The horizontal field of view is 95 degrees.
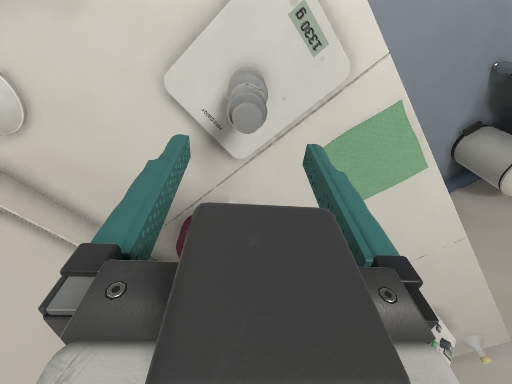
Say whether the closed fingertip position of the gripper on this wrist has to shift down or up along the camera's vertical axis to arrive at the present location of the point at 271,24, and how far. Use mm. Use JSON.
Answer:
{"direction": "up", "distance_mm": 180}

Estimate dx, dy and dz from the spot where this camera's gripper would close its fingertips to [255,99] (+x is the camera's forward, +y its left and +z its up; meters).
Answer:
(0.060, -0.005, 0.060)

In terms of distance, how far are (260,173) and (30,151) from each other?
395mm

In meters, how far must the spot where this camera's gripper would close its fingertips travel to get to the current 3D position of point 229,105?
0.086

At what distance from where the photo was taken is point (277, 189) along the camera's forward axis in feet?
1.519

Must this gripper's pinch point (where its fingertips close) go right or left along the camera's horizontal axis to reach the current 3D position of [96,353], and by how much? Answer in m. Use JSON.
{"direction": "left", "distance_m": 0.025}

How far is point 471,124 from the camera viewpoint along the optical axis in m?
1.350

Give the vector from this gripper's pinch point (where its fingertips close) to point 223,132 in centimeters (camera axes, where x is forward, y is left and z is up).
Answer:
(20.6, 4.6, 6.5)

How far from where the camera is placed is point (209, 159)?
1.376ft

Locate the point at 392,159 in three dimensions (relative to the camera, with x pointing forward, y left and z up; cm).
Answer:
(43.2, -25.1, 6.0)

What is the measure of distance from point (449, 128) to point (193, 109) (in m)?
1.598

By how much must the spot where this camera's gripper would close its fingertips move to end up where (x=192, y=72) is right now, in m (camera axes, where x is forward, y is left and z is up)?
(0.155, 0.081, 0.134)

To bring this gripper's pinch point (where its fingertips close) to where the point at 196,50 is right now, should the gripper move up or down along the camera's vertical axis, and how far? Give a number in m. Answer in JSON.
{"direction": "up", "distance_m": 0.155}

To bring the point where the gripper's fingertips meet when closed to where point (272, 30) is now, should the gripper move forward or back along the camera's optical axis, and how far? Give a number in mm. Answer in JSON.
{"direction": "forward", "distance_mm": 131}

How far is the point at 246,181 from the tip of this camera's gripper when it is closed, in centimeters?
28.4

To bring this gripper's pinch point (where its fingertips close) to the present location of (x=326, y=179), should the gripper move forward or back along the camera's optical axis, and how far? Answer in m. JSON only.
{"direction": "back", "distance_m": 0.040}

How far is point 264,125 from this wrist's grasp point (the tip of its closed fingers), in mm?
217

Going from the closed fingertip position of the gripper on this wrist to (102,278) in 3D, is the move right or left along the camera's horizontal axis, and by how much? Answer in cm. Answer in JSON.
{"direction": "left", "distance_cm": 3.2}

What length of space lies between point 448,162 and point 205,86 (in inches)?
68.53

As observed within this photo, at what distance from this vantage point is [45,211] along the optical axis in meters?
0.437
